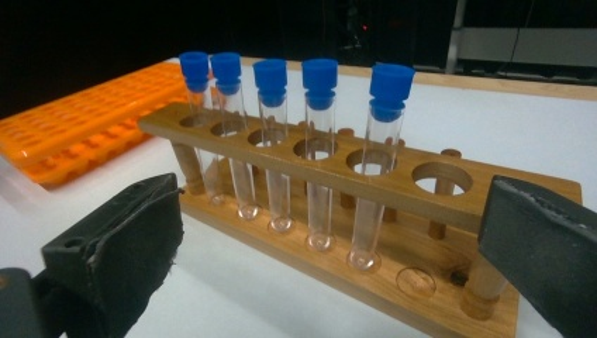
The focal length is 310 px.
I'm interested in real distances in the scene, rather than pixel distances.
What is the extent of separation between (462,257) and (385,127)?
0.101 m

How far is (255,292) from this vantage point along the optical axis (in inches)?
7.44

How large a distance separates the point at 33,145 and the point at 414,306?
34.8 cm

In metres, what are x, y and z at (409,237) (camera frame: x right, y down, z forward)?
(0.069, 0.043, 0.189)

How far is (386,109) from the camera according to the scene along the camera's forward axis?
0.121 metres

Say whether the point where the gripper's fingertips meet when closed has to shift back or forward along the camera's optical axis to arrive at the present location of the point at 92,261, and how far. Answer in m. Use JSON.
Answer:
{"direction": "back", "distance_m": 0.056}

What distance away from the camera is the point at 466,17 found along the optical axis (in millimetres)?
1486

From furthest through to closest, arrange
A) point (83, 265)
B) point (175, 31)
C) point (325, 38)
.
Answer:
point (325, 38) > point (175, 31) > point (83, 265)

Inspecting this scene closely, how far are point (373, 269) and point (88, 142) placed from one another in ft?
1.070

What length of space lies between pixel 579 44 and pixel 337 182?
5.583 ft

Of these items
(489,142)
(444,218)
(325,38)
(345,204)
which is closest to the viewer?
(444,218)

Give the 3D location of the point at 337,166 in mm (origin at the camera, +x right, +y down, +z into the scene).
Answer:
(18, -1, 140)

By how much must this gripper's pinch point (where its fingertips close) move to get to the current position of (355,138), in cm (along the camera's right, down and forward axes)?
(2.0, -2.2, 4.3)

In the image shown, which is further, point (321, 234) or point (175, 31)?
point (175, 31)

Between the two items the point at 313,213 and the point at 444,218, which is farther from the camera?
the point at 313,213

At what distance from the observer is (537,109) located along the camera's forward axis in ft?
1.062

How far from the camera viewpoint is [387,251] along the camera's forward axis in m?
0.183

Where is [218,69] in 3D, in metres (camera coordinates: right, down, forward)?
(-0.042, -0.052, 0.161)

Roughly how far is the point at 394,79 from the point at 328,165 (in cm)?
4.8

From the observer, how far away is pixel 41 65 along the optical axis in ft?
3.105

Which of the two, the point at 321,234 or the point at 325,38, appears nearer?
the point at 321,234

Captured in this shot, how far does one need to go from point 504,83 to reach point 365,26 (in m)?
1.781

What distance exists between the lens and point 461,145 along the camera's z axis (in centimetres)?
28.8

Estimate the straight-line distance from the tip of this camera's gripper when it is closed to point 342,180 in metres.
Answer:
0.025

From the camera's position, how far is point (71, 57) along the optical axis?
1015 millimetres

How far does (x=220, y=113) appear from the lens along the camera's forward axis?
0.643 feet

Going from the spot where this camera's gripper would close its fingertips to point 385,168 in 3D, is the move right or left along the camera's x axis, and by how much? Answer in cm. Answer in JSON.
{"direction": "right", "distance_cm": 2.9}
